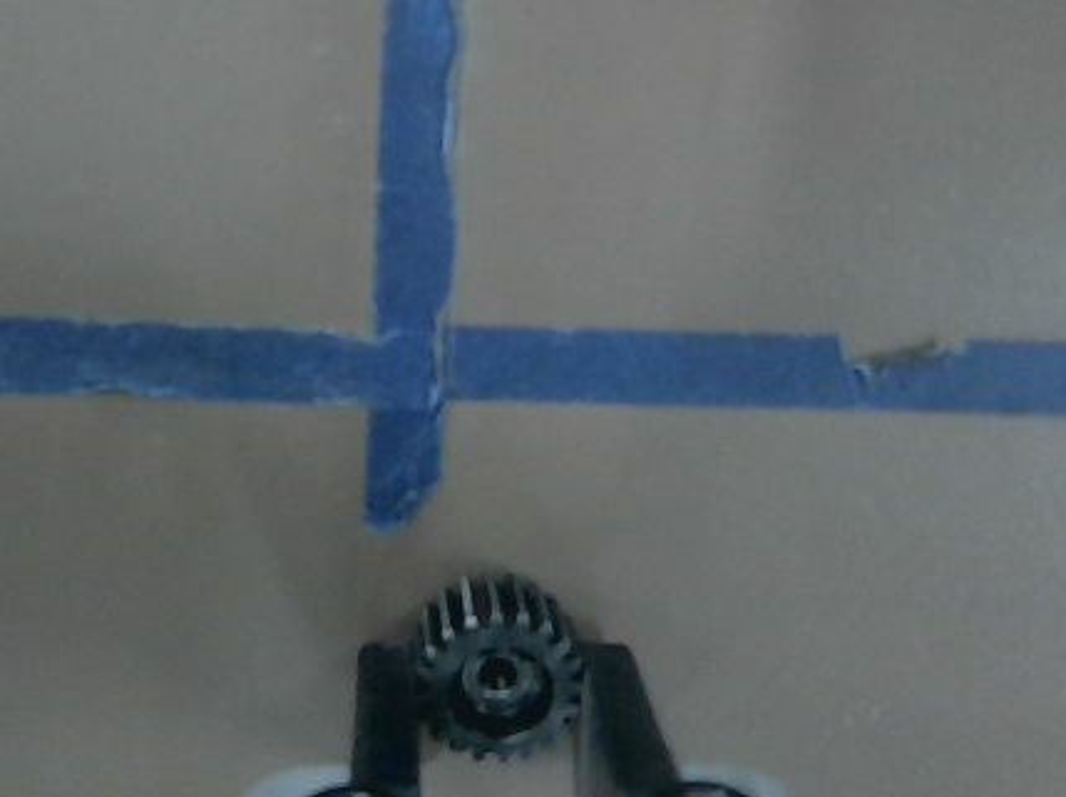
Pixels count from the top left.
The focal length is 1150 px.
the small black toothed bearing gear camera range	14.8 cm
the small black toothed bearing gear grip opening	2.1 cm
